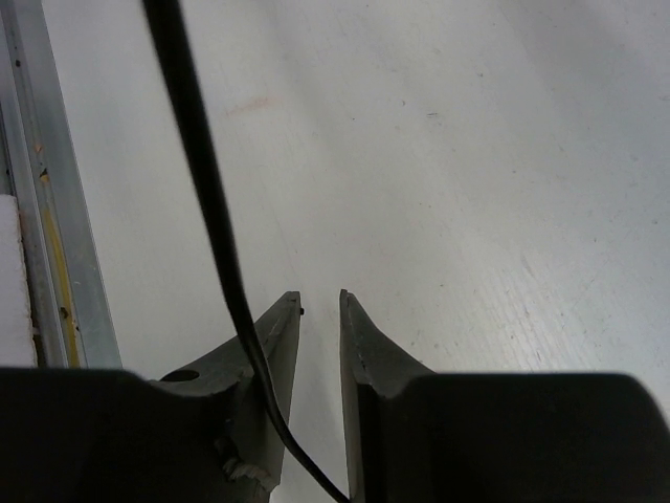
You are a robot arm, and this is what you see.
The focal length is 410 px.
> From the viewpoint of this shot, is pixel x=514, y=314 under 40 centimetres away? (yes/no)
yes
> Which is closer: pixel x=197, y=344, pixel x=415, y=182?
pixel x=197, y=344
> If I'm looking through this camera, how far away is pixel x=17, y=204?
22.1 centimetres
